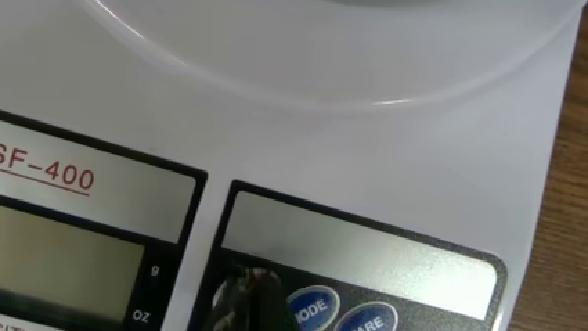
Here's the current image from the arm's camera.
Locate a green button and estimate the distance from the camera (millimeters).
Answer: Not in view.
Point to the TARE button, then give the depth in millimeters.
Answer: (x=368, y=328), 108 millimetres
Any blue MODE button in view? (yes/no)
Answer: Yes.
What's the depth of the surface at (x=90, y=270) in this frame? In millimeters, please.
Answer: About 97 millimetres.
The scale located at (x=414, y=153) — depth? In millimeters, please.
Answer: About 107 millimetres.
